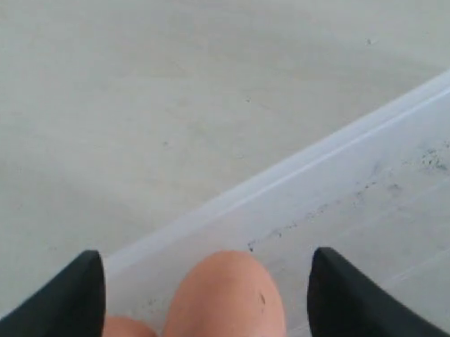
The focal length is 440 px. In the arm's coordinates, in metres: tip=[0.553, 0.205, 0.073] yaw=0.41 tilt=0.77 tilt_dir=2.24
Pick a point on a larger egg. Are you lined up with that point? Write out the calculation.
Larger egg: at (225, 324)
Spot straight below the gripper: (222, 289)
Gap right in the image ≈ 0.001 m
Gap up in the image ≈ -0.011 m
Image right, in the arm's axes = (cos(yaw), sin(yaw)) = (cos(0.41), sin(0.41)) = (0.917, 0.399)
Image up, in the arm's axes = (-sin(yaw), cos(yaw)) = (-0.399, 0.917)
Move = gap right · image right + gap up · image up = 0.001 · (0.917, 0.399) + (-0.011) · (-0.399, 0.917) = (0.005, -0.010) m
New position = tip + move = (0.553, 0.205) + (0.005, -0.010) = (0.558, 0.195) m
Length of the move = √(0.005² + (-0.010)²) = 0.011 m
Lined up (within 0.02 m)? 0.011 < 0.02, so yes
